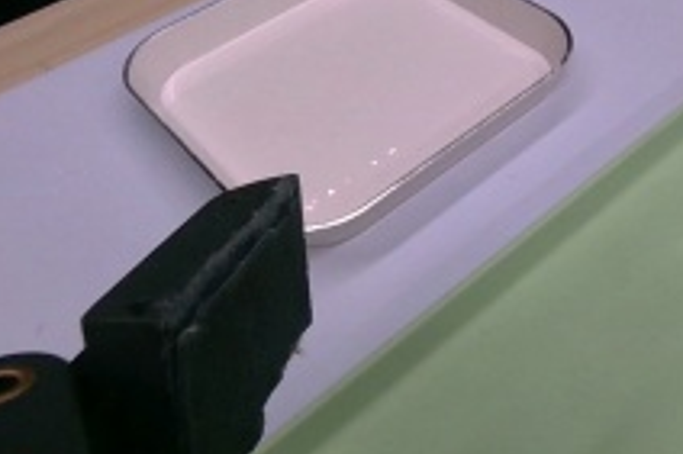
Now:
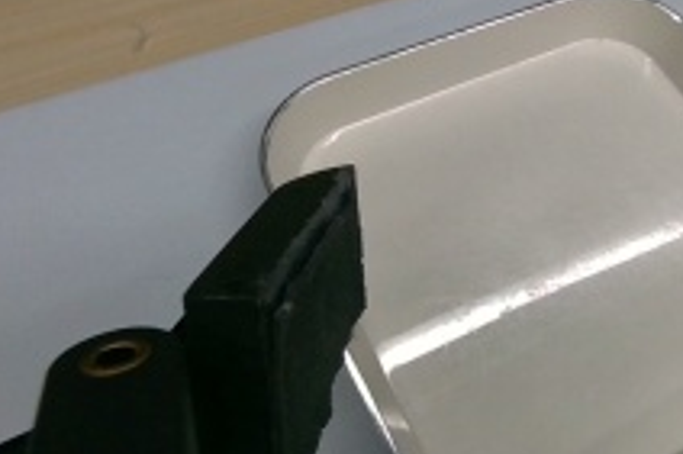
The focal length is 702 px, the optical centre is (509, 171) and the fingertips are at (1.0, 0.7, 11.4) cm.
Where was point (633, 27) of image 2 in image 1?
out of view
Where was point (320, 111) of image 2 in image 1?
[165, 57]
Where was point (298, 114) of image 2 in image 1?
[147, 59]
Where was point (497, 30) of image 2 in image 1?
out of view
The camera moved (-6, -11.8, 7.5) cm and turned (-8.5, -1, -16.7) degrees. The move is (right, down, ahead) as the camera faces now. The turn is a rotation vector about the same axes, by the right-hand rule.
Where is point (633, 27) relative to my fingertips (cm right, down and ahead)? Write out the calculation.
Same point in image 1: out of view, so can't triangulate
Depth by eye ≈ 26.4 cm
Right of the camera = (x - centre x) × depth / focal length = (633 - 509) × 26.4 / 702 = 4.7 cm
Down from the camera = (y - centre y) × depth / focal length = (27 - 171) × 26.4 / 702 = -5.4 cm
Offset = (right, down, depth) - fingertips = (4.7, -5.4, 26.4) - (1.0, 0.7, 11.4) = (3.7, -6.1, 15.0) cm
Between the fingers? no
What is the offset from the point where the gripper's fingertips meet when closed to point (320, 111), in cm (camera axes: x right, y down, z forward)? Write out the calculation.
Same point in image 1: (165, 57)
Lens distortion: small
Without the rotation = (165, 57) rotated by (8.5, 1, 16.7) degrees = (229, -148)
Parallax in y = -148 - 111 = -259 px
Pixels from centre = -148 - 171 = -319 px
Depth = (focal length × move down - pixels from centre × move ahead) / parallax = (702 × (-11.8) - (-319) × 7.5) / (-259) = (-8283.6 - (-2392.5)) / (-259) = -5891.1 / (-259) = 22.7 cm
Right of the camera = (x - centre x) × depth / focal length = (320 - 509) × 22.7 / 702 = -6.1 cm
Down from the camera = (y - centre y) × depth / focal length = (111 - 171) × 22.7 / 702 = -1.9 cm
Offset = (right, down, depth) - fingertips = (-6.1, -1.9, 22.7) - (1.0, 0.7, 11.4) = (-7.1, -2.6, 11.3) cm
Between the fingers? no
